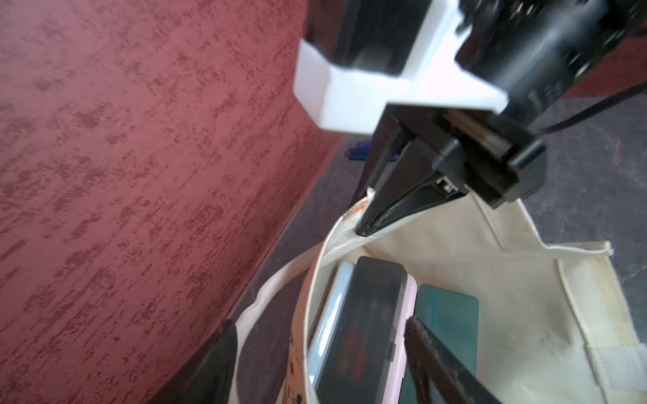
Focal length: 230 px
the white case @ 329,315 forward separation from fingertips along the gripper's axis = 5.8 inches
the white case @ 329,315 L/R of the jaws = Right
